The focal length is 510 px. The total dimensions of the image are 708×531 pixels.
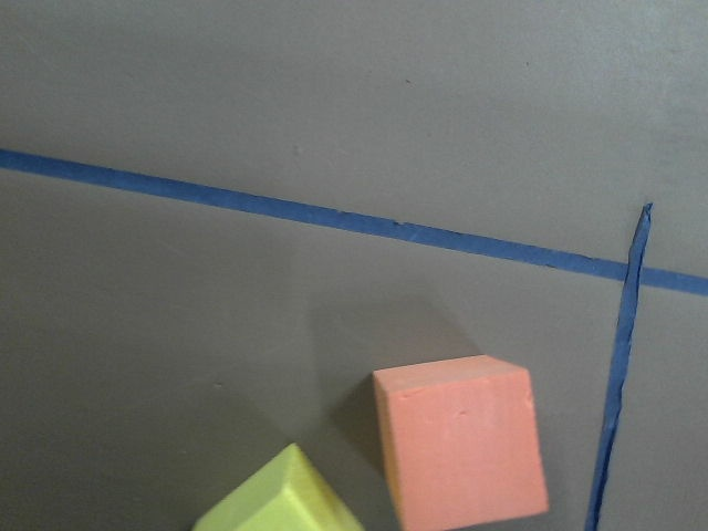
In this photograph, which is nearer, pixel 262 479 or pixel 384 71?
pixel 262 479

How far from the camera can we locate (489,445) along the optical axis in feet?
0.703

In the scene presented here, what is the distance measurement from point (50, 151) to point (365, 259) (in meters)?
0.173

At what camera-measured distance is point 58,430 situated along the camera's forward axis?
0.261 metres

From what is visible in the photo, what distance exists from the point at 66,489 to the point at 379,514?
0.528ft

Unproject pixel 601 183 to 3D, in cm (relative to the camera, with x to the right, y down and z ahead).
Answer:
(13.7, -4.7, 28.5)

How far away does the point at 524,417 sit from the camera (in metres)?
0.217

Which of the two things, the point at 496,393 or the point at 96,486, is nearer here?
the point at 496,393

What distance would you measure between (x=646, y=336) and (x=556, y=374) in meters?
0.055

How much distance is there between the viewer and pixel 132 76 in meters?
0.269

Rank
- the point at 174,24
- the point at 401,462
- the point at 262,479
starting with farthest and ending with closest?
the point at 174,24 > the point at 262,479 > the point at 401,462

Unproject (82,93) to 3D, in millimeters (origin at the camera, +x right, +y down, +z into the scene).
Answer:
(-142, -91, 267)

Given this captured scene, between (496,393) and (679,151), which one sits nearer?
(496,393)

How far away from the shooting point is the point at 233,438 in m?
0.267

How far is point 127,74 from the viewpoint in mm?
269

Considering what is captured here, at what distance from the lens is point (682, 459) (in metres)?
0.283

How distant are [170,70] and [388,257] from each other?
5.97 inches

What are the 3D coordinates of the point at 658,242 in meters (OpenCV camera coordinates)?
(0.170, -0.014, 0.287)

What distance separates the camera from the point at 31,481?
0.851ft

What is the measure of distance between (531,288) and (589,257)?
37mm

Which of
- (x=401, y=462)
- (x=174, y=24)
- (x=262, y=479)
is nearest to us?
(x=401, y=462)

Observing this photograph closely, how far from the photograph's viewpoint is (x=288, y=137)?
0.274 meters

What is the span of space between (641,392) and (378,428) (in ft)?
0.480
